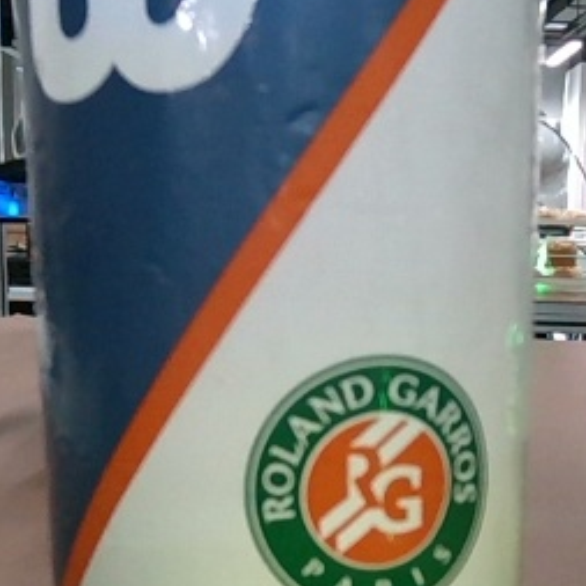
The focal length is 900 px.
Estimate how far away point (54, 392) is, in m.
0.103
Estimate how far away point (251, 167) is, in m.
0.088
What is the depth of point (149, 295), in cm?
9.2
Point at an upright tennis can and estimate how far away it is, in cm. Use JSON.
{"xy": [286, 348], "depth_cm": 9.1}
